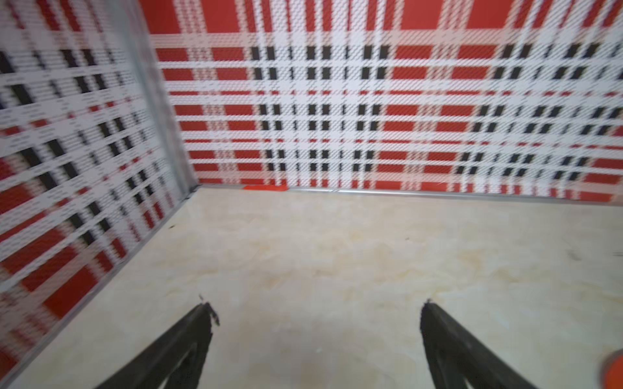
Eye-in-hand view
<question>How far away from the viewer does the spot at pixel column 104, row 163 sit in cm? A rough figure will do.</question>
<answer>39 cm</answer>
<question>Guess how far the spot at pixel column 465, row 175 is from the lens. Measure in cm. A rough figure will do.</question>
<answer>55 cm</answer>
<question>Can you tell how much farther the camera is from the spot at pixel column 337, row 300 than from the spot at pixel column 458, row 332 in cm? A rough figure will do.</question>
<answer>23 cm</answer>
